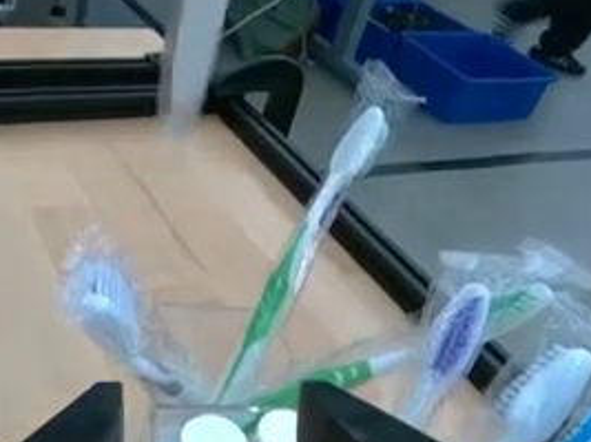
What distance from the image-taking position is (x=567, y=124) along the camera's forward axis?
346.0 centimetres

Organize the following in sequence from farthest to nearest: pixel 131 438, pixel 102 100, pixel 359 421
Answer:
pixel 102 100 → pixel 131 438 → pixel 359 421

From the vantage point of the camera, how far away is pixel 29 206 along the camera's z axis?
455 mm

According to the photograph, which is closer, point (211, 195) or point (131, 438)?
point (131, 438)

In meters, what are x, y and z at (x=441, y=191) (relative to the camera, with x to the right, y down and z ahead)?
(0.473, -0.094, 2.590)

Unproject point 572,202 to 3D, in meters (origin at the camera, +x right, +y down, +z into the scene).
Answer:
(0.959, -0.057, 2.825)

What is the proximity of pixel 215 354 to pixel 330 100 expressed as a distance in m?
2.57

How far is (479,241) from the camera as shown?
2.38 m

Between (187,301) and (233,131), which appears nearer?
(187,301)

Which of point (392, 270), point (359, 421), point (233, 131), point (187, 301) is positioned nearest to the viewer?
point (359, 421)

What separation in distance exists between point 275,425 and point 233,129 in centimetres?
41.3

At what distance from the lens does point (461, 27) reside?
3.35 m

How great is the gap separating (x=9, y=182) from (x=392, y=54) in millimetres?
2800

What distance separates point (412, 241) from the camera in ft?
7.41

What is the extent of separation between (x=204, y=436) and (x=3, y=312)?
0.19 meters

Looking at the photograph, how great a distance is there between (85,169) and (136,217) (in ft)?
0.22

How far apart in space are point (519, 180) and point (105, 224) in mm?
2561

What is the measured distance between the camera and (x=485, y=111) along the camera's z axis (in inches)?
123.91

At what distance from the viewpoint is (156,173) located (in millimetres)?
535

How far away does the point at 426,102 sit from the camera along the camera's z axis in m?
3.06

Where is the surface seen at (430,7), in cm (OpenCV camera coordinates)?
(56.0, -92.5, 341.2)

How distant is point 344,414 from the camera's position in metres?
0.09

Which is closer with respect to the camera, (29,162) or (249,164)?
(29,162)
